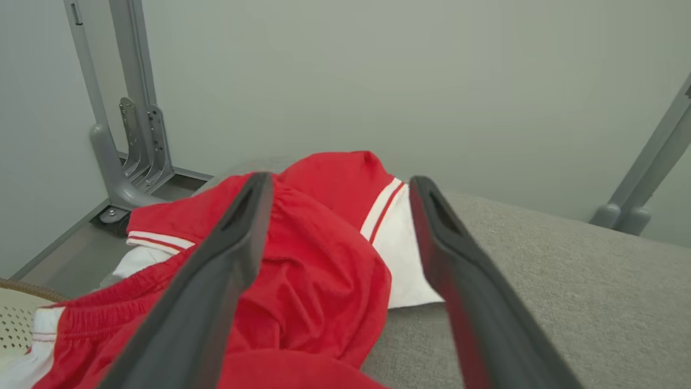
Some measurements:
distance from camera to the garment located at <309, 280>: 21.0cm.
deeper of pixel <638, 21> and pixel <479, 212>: Pixel <638, 21>.
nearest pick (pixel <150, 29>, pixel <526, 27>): Pixel <526, 27>.
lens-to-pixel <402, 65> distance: 56.7cm.
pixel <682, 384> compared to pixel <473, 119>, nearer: Pixel <682, 384>.
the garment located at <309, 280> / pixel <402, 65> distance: 45.8cm.
